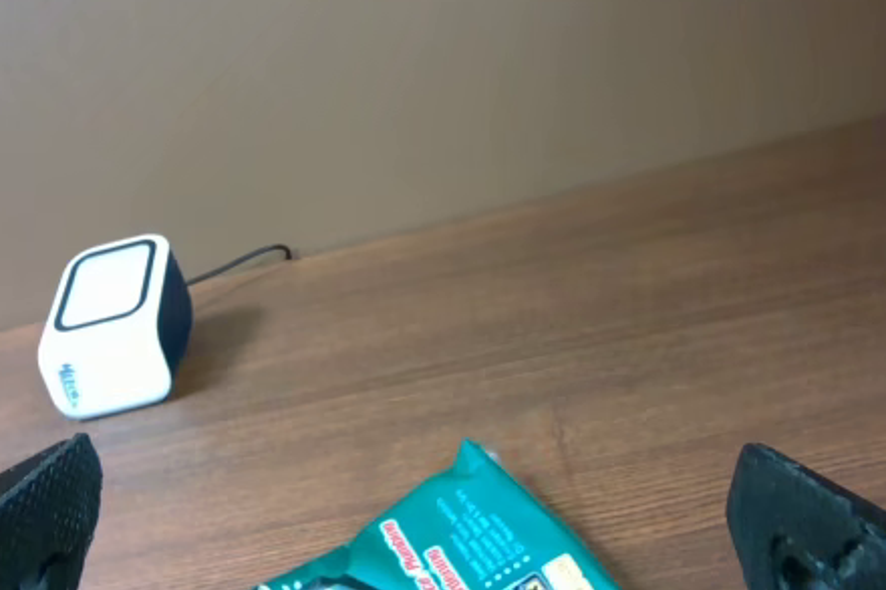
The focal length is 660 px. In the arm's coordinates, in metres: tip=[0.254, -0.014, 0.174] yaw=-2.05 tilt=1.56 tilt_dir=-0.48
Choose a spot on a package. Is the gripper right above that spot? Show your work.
Package: pixel (468, 540)
Going straight down, the gripper lands: below the picture
Error right in the picture ≈ -0.014 m
Error up in the picture ≈ 0.118 m
Picture right, in the arm's axes = (cos(yaw), sin(yaw)) = (cos(-2.05), sin(-2.05)) = (-0.461, -0.887)
Picture up, in the arm's axes = (-sin(yaw), cos(yaw)) = (0.887, -0.461)
Move = error right * picture right + error up * picture up = -0.014 * (-0.461, -0.887) + 0.118 * (0.887, -0.461) = (0.111, -0.042) m
New position = tip + move = (0.254, -0.014) + (0.111, -0.042) = (0.365, -0.056) m
Distance to move = sqrt(0.111^2 + (-0.042)^2) = 0.119 m
Lined up (within 0.02 m)? 0.119 >= 0.02, so no
